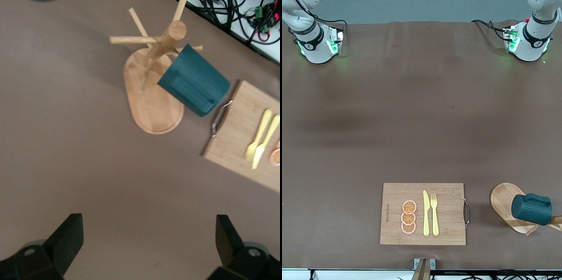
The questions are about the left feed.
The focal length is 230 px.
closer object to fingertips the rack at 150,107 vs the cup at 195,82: The cup
